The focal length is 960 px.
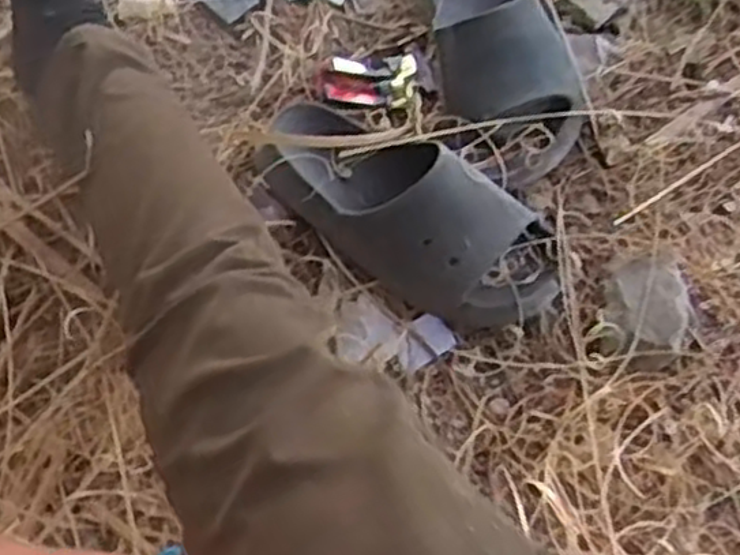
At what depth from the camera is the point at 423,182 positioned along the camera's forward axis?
2.558ft

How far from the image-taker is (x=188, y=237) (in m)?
0.668

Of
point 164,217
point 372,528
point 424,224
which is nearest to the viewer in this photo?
point 372,528

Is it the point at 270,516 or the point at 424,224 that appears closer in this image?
the point at 270,516

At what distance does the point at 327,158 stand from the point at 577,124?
22.2 cm

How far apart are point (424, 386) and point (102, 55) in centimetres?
38.8

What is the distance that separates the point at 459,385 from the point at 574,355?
3.79 inches

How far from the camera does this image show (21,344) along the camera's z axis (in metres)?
0.808

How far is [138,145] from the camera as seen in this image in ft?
2.333

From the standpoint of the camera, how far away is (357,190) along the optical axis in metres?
0.828

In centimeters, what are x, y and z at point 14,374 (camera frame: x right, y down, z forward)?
(-30.3, 8.3, 79.8)

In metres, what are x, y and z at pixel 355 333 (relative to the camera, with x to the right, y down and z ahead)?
(-0.014, 0.048, 0.832)

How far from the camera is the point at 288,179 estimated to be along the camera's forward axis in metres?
0.832

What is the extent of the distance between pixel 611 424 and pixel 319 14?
472 mm

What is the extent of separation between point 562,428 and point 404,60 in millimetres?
373

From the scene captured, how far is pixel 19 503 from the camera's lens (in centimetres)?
71.5

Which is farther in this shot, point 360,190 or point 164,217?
point 360,190

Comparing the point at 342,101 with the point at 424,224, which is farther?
the point at 342,101

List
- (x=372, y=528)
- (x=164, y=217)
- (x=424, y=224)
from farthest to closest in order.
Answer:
(x=424, y=224) → (x=164, y=217) → (x=372, y=528)

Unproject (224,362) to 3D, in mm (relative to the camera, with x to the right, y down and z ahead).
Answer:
(-89, 51, 579)

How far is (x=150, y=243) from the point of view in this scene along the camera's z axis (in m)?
0.673

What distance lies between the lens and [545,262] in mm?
824

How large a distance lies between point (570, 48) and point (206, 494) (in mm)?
551
